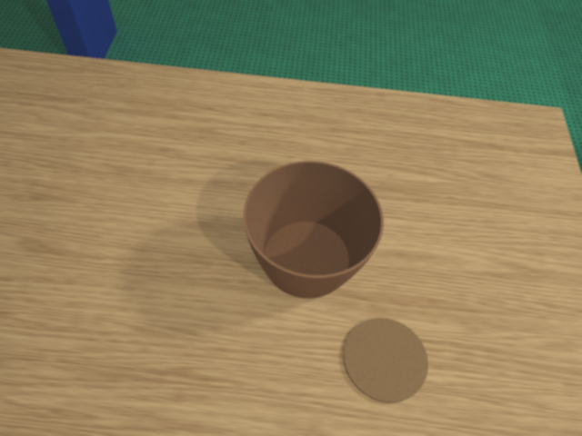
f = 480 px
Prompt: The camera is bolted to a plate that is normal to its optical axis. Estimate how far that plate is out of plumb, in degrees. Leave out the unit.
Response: 56

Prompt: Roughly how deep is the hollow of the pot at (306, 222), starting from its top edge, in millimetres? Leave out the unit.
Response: 90

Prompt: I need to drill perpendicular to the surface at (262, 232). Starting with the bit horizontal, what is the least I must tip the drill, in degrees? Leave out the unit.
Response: 15

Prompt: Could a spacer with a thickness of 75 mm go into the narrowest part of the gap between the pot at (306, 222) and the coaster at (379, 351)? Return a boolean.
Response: False

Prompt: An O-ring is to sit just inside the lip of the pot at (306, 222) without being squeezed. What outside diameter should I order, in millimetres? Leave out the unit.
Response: 138

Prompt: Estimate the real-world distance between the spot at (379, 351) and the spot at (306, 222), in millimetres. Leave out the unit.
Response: 176

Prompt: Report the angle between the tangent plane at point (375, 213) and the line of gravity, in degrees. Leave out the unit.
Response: 8

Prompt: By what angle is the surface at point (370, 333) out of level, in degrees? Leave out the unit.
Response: 0

